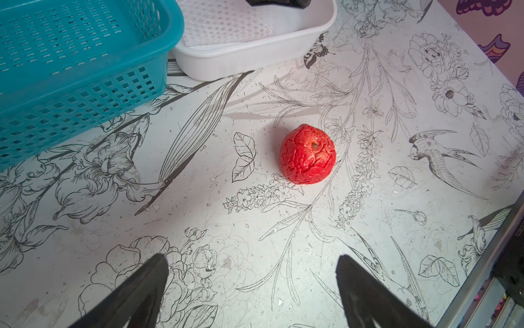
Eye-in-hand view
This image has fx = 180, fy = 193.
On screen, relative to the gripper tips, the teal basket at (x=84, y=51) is higher.
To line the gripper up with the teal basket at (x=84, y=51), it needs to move 23 cm left.
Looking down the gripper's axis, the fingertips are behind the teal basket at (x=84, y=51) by 22 cm.
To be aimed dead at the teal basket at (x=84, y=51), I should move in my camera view up.
